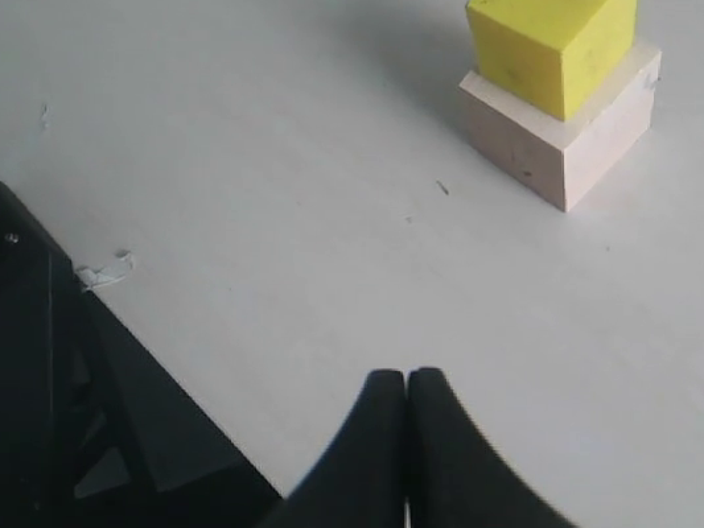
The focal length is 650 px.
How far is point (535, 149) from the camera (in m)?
0.373
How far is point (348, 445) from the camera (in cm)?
8.8
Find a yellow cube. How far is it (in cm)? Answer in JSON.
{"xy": [551, 19], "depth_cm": 31.0}
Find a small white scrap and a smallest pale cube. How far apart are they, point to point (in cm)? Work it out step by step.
Small white scrap: pixel (111, 275), depth ≈ 49.0 cm
Smallest pale cube: pixel (560, 157), depth ≈ 35.5 cm
Offset across the image ≈ 31.1 cm
Depth offset = 49.0 - 35.5 = 13.5 cm
Distance = √(offset across the image² + depth offset²) = √(31.1² + 13.5²) = 33.9 cm
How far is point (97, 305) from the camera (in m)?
0.494
